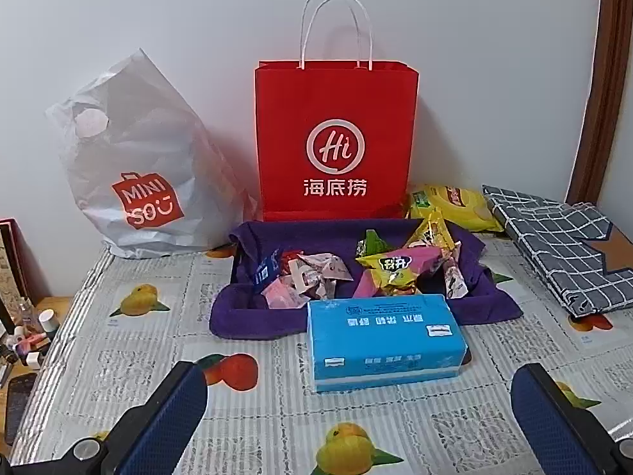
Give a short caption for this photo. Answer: Shopping bags and snacks on a table
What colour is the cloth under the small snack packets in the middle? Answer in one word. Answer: Purple
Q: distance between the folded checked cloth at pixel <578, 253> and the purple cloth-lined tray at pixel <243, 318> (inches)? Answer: 21.7
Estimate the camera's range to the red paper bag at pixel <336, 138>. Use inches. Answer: 21.6
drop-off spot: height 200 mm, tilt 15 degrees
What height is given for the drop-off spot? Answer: 200 mm
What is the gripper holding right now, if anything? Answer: Nothing, it's empty
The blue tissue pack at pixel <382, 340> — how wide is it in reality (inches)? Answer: 3.7
